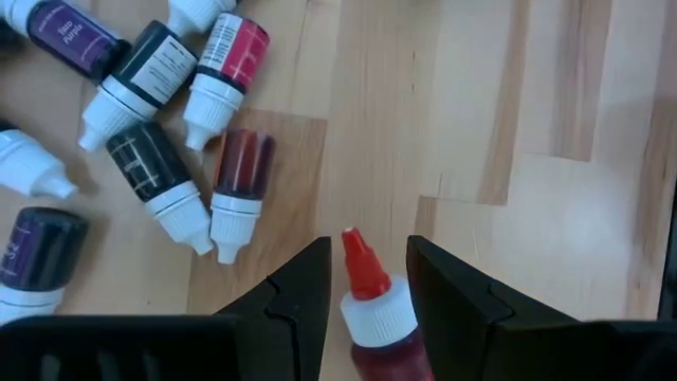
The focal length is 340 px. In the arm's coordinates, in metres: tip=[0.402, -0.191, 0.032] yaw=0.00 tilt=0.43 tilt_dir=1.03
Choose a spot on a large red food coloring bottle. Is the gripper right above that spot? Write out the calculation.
Large red food coloring bottle: pixel (377, 308)
Spot straight below the gripper: (359, 247)
Gap right in the picture ≈ 0.004 m
Gap up in the picture ≈ -0.020 m
Picture right, in the arm's axes = (cos(yaw), sin(yaw)) = (cos(0.00), sin(0.00)) = (1.000, 0.000)
Picture up, in the arm's axes = (-sin(yaw), cos(yaw)) = (0.000, 1.000)
Move = gap right × picture right + gap up × picture up = 0.004 × (1.000, 0.000) + (-0.020) × (0.000, 1.000) = (0.004, -0.020) m
Target = tip + move = (0.402, -0.191) + (0.004, -0.020) = (0.406, -0.211) m
Distance to move = √(0.004² + (-0.020)²) = 0.02040 m
Lined up (within 0.02 m)? 0.02040 ≥ 0.02, so no
